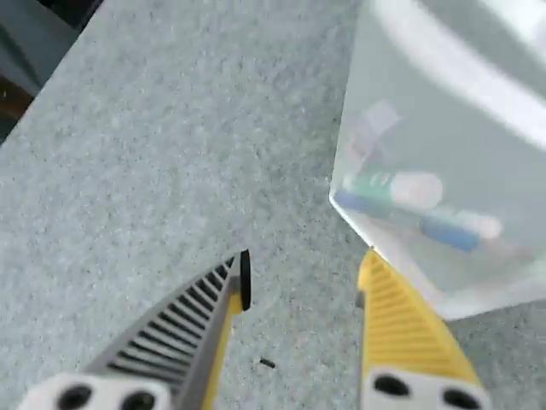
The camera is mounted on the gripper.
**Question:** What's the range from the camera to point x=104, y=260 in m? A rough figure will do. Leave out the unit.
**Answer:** 0.37

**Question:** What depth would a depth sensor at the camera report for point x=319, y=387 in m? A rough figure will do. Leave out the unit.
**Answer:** 0.30

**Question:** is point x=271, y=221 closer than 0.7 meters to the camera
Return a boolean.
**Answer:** True

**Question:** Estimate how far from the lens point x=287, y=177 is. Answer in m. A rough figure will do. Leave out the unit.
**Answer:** 0.34

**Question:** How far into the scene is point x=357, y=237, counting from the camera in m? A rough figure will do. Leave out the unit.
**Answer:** 0.31

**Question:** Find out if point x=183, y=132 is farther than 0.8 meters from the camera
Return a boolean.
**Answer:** False

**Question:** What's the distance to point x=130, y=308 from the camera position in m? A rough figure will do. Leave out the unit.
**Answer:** 0.36

